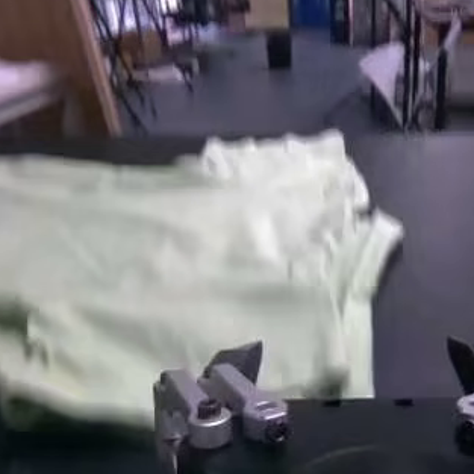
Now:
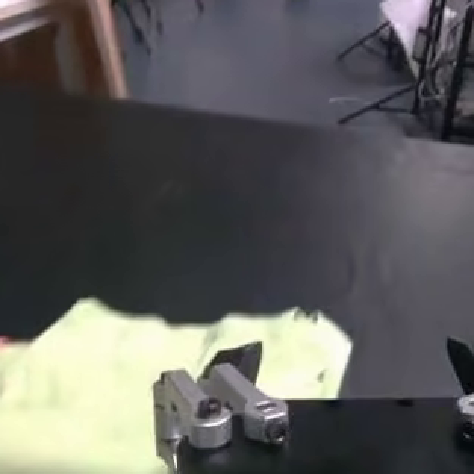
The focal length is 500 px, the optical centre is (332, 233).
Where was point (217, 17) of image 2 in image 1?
[207, 95]
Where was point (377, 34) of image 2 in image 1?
[359, 92]
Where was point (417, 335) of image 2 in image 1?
[419, 266]
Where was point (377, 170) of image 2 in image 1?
[368, 159]
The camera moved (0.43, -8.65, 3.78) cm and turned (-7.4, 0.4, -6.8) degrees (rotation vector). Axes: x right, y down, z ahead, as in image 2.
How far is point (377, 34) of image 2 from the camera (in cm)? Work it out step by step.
Same point in image 1: (359, 92)
Lens distortion: small
Without the rotation = (359, 92) rotated by (7.4, -0.4, 6.8) degrees = (378, 24)
Parallax in y = 24 − 34 = -10 px
Pixels from centre = 24 − 233 = -209 px
Depth = (focal length × move down − pixels from centre × move ahead) / parallax = (500 × (-8.65) − (-209) × 3.78) / (-10) = (-4325 − (-790.02)) / (-10) = -3534.98 / (-10) = 353.5 cm
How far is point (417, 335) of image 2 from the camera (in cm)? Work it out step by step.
Same point in image 1: (419, 266)
Lens distortion: small
Without the rotation = (419, 266) rotated by (7.4, -0.4, 6.8) degrees = (415, 211)
Parallax in y = 211 − 335 = -124 px
Pixels from centre = 211 − 233 = -22 px
Depth = (focal length × move down − pixels from centre × move ahead) / parallax = (500 × (-8.65) − (-22) × 3.78) / (-124) = (-4325 − (-83.16)) / (-124) = -4241.84 / (-124) = 34.2 cm
